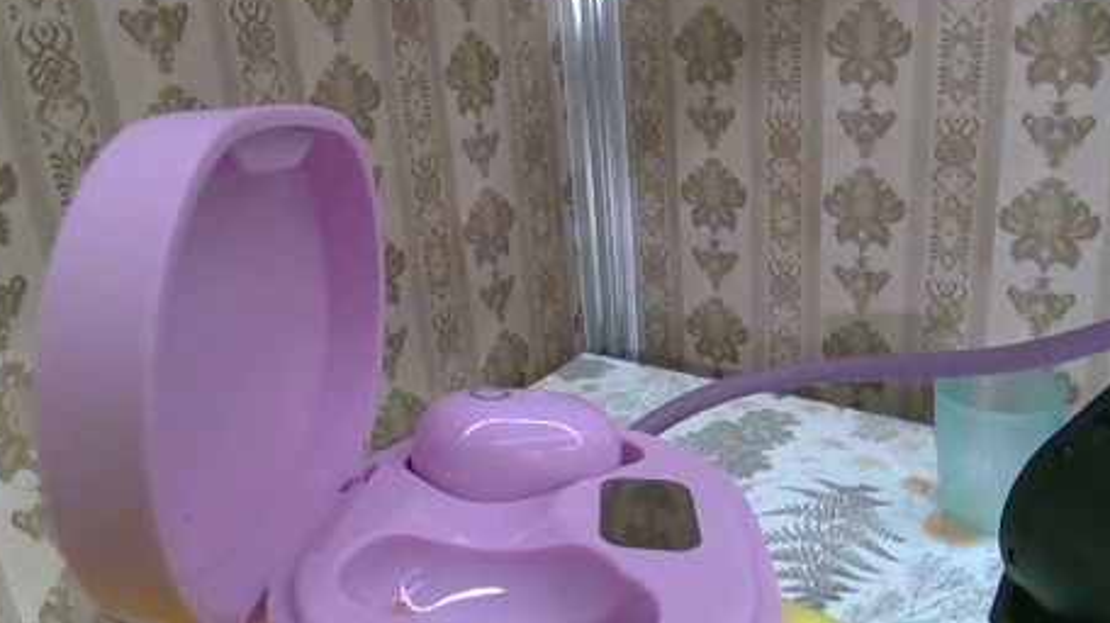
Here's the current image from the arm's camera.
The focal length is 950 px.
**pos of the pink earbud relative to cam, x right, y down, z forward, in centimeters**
-0.3, 1.3, 9.3

